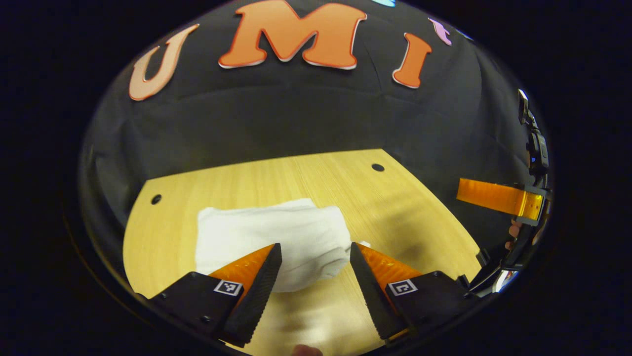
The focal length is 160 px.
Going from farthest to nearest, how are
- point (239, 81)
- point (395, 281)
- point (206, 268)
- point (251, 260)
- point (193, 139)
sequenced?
point (193, 139)
point (239, 81)
point (206, 268)
point (251, 260)
point (395, 281)

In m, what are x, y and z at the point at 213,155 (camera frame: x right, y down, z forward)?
(-0.376, -0.103, 0.484)

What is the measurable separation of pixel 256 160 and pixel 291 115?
0.239m

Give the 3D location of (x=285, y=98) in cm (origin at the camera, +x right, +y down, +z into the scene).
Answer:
(-8.7, -26.9, 39.1)

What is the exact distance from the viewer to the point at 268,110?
41.6 cm

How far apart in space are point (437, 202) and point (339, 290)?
48.7 cm

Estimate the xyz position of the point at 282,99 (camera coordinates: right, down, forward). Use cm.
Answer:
(-9.7, -26.6, 39.3)

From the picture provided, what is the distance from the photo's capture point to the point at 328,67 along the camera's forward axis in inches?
13.02

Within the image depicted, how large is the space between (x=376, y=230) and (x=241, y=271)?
345 millimetres

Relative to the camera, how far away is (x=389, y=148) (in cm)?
63.0

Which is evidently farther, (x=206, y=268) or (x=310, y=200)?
(x=310, y=200)

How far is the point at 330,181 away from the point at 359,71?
409mm

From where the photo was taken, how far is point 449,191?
69.6 cm

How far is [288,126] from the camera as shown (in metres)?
0.482

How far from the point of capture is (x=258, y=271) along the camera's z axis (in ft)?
0.301

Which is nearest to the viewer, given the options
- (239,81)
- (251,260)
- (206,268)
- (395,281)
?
(395,281)

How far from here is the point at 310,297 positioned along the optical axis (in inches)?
8.62

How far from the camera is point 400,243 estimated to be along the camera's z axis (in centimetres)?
32.3

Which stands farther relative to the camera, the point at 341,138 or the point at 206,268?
the point at 341,138

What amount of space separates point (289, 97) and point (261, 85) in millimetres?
90

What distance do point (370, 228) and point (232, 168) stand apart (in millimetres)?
524

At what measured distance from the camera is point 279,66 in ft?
0.987

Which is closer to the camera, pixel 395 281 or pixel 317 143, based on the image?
pixel 395 281
